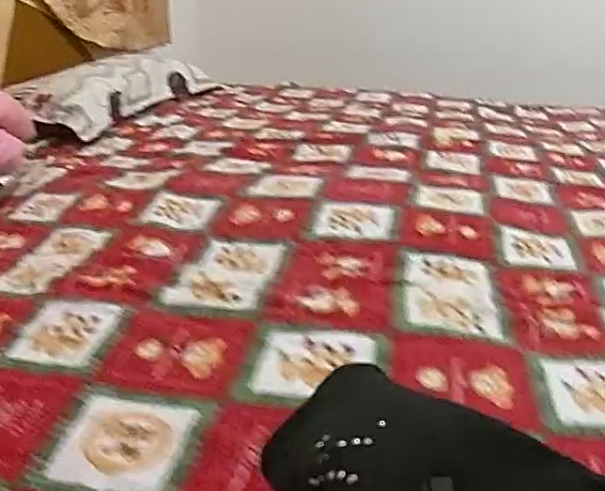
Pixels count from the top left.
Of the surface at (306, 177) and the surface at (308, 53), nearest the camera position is the surface at (306, 177).
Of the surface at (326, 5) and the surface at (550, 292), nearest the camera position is the surface at (550, 292).
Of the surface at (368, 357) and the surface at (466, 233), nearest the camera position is the surface at (368, 357).
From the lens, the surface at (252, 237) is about 0.58 m away.
